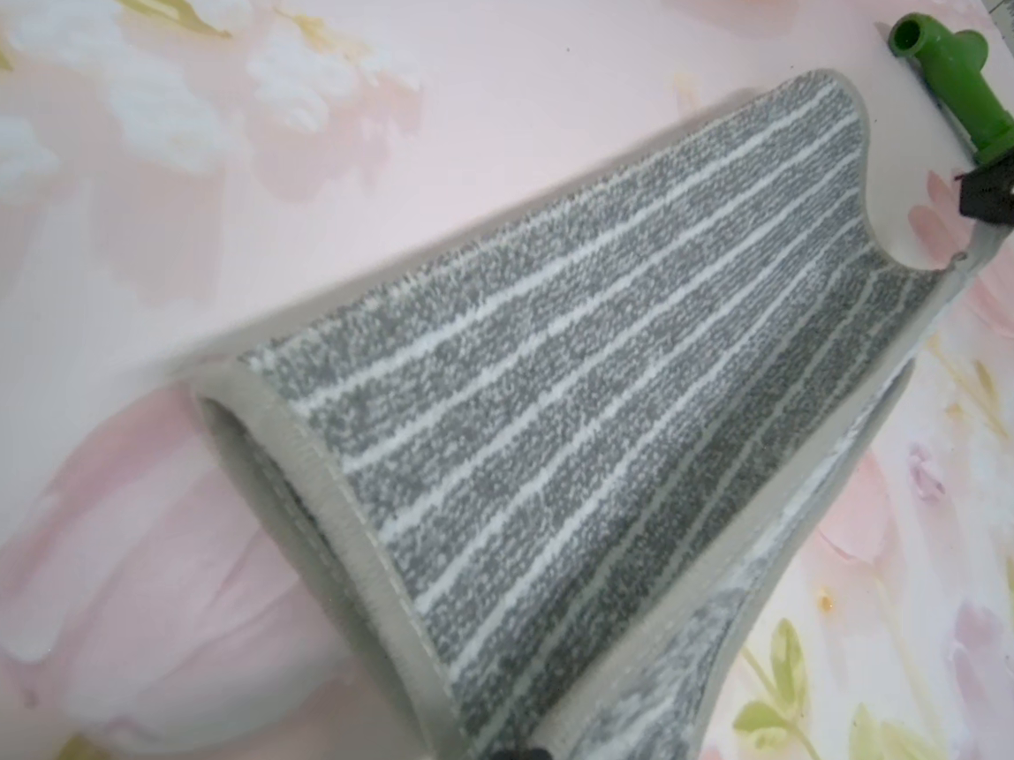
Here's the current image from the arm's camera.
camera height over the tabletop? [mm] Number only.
130
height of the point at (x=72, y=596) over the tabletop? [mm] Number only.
0
